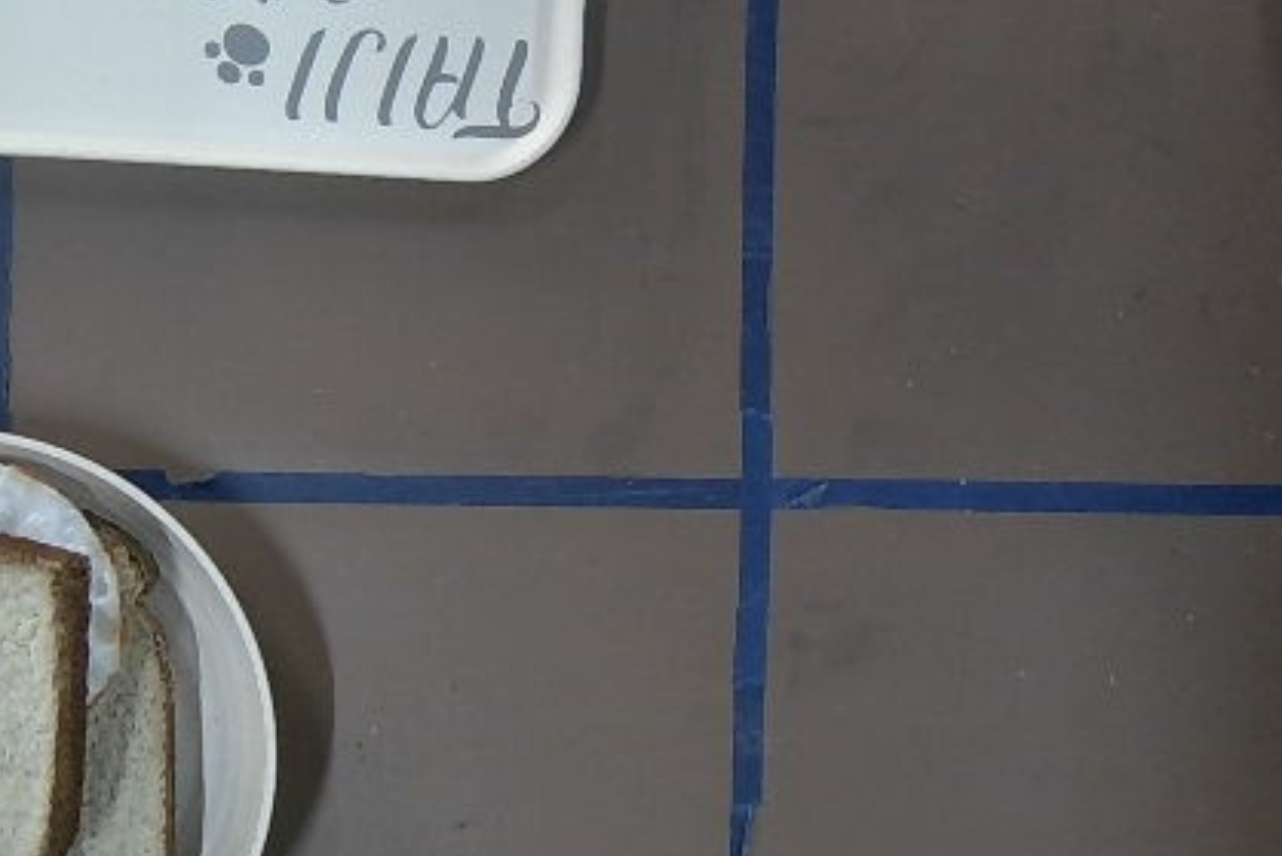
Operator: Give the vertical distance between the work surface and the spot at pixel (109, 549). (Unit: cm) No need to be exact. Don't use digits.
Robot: two centimetres
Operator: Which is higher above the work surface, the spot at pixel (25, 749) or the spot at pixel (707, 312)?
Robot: the spot at pixel (25, 749)
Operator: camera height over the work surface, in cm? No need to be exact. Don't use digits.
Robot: forty-six centimetres
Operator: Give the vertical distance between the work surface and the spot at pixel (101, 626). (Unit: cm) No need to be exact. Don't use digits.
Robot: two centimetres
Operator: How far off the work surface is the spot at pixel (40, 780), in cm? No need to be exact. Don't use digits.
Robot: four centimetres
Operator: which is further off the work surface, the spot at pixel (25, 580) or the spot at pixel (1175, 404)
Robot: the spot at pixel (25, 580)
